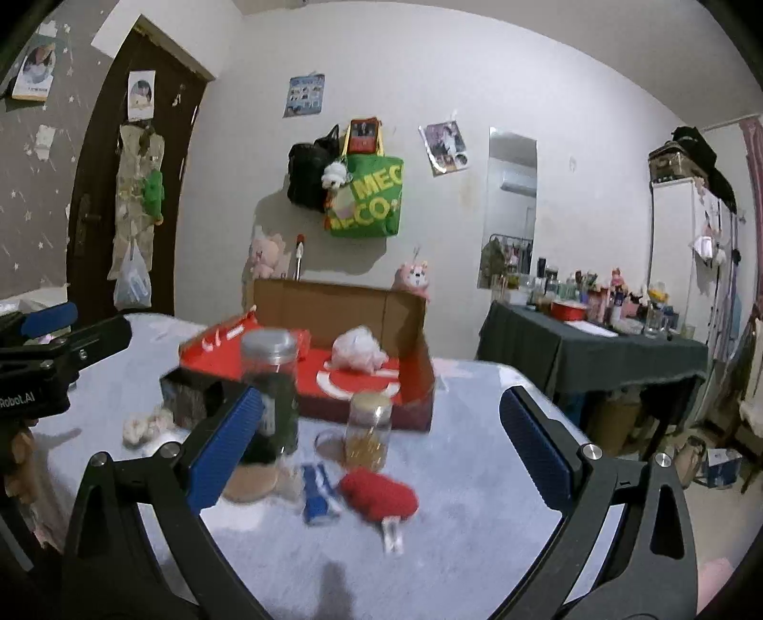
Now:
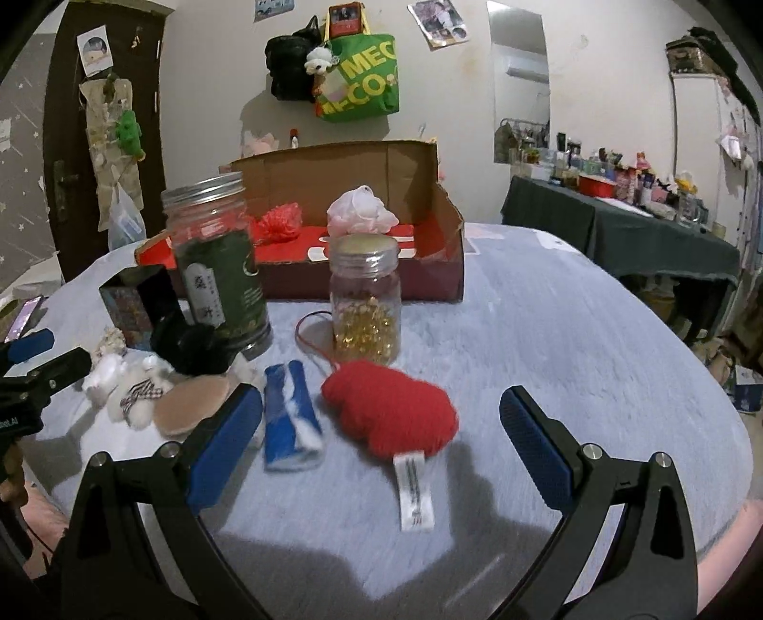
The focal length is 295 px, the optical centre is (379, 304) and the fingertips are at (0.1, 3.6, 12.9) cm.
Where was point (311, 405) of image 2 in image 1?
[332, 489]
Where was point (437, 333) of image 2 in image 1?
[410, 453]
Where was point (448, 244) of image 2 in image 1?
[424, 397]
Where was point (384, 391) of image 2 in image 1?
[377, 486]
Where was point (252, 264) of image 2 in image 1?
[295, 400]
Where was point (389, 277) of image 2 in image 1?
[385, 423]
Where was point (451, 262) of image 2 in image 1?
[424, 409]
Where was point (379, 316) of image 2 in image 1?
[374, 441]
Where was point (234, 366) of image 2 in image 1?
[281, 463]
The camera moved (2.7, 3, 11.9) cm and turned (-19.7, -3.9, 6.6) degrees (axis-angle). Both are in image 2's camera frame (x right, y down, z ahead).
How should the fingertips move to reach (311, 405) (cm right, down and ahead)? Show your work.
Same point in image 1: (332, 489)
Lens distortion: noticeable, but triangulation still works here
Corrected for the turn = (332, 489) rotated by (19.7, 3.9, -6.6) degrees = (371, 371)
Disparity in x = 371 - 311 = 60 px
Pixels from centre = 371 - 379 = -8 px
Depth = (focal length × move right - pixels from centre × move ahead) / disparity = (295 × 2.7 - (-8) × 11.9) / 60 = (796.5 - (-95.2)) / 60 = 891.7 / 60 = 14.9 cm
Right of the camera ≈ -3.6 cm
Down from the camera ≈ 5.4 cm
Offset = (right, down, depth) - fingertips = (-3.6, 5.4, 14.9) - (0.1, 3.6, 12.9) = (-3.7, 1.8, 2.0) cm
Is that point where the fingertips would close? no
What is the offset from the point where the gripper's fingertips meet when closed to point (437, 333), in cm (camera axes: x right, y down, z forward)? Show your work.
Same point in image 1: (410, 453)
Lens distortion: small
Corrected for the turn = (410, 453) rotated by (19.7, 3.9, -6.6) degrees = (436, 337)
Disparity in y = 337 - 333 = 4 px, too small to triangulate
Depth ≈ 21.6 cm
Right of the camera = (x - centre x) × depth / focal length = (437 - 379) × 21.6 / 295 = 4.2 cm
Down from the camera = (y - centre y) × depth / focal length = (333 - 304) × 21.6 / 295 = 2.1 cm
Offset = (right, down, depth) - fingertips = (4.2, 2.1, 21.6) - (0.1, 3.6, 12.9) = (4.1, -1.5, 8.7) cm
Is that point where the fingertips would close? no
